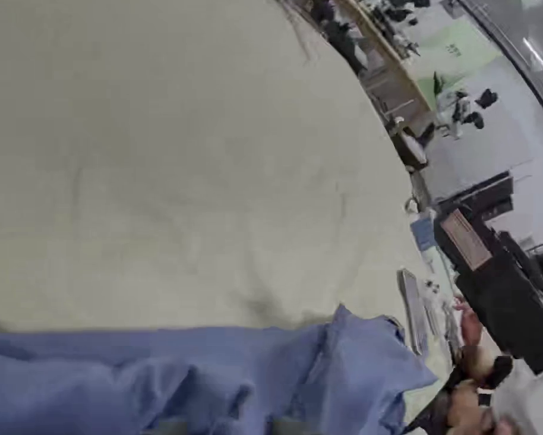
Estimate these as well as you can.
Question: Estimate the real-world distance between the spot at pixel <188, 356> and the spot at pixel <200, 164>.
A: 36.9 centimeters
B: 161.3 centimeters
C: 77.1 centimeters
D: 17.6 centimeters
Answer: D

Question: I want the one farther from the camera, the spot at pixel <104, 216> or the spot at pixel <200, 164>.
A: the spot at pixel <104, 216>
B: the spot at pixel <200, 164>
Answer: B

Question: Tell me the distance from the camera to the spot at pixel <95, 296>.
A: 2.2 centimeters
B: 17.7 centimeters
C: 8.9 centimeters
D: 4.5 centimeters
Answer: B

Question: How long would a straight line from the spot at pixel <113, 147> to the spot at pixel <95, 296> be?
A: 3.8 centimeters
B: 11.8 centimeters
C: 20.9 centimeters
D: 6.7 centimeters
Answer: B

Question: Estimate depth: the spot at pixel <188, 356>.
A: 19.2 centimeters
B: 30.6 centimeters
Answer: A

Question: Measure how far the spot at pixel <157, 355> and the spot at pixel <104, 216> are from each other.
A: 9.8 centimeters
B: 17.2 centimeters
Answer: A

